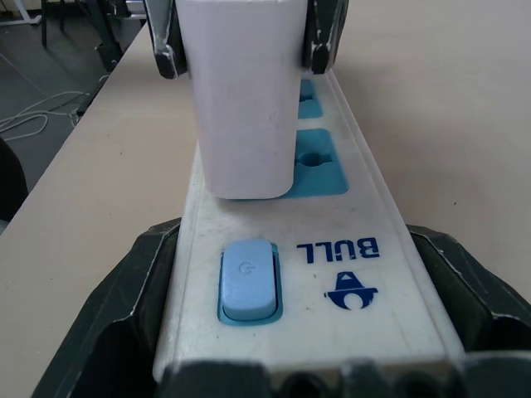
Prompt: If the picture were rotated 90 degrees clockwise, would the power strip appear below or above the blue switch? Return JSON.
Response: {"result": "below"}

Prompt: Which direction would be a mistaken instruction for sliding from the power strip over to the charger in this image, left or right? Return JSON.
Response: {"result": "right"}

